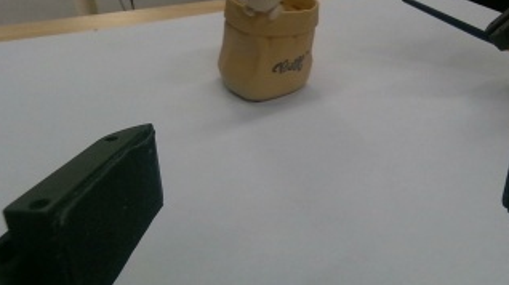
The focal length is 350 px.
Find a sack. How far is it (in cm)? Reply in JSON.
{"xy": [269, 44], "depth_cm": 27.0}
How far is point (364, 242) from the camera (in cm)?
20.2
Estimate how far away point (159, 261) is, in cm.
17.8
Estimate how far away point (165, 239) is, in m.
0.189
